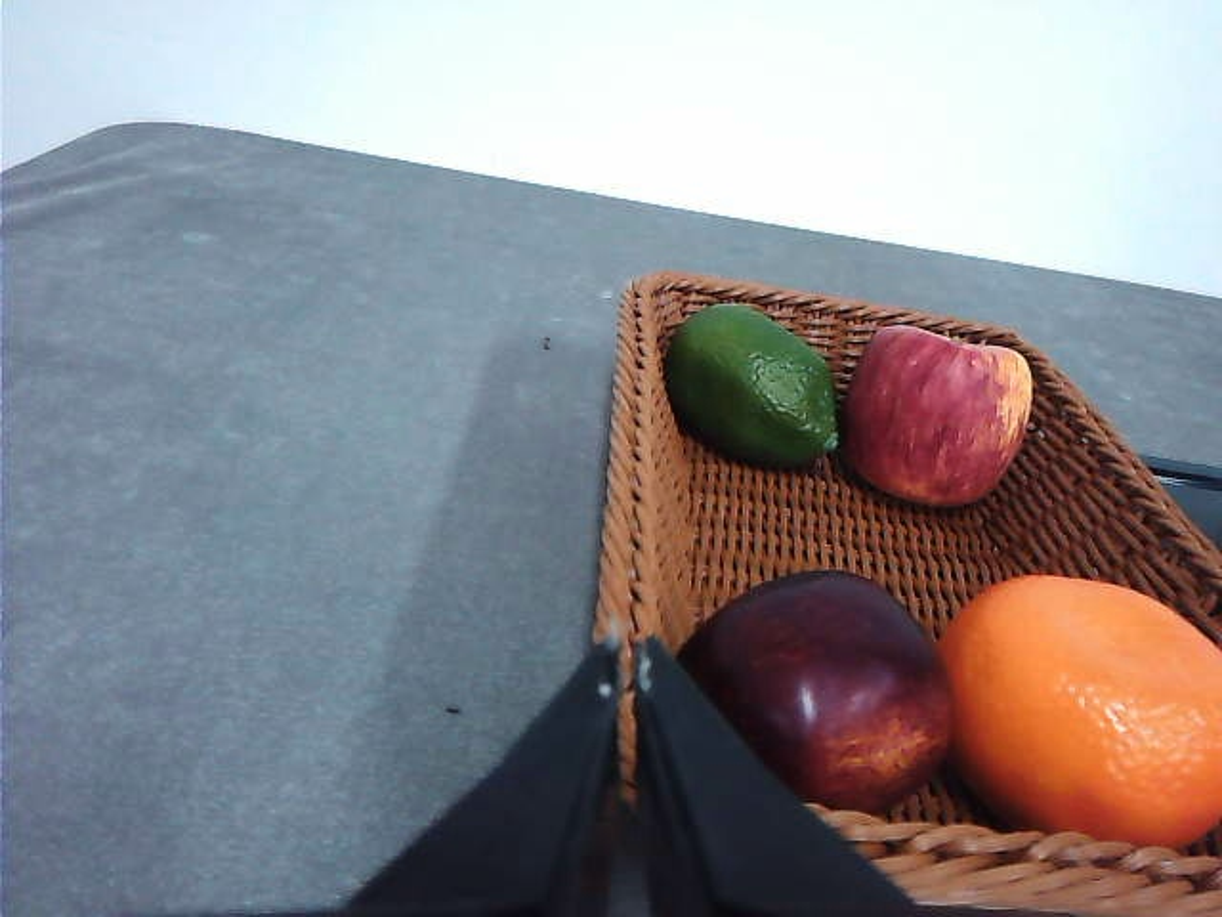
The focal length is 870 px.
Edge to edge, the red apple located at (936, 405) spans seven centimetres.
Between the basket located at (701, 526) and the red apple located at (936, 405), the distance is ten centimetres.
The depth of the basket located at (701, 526) is thirty-three centimetres.
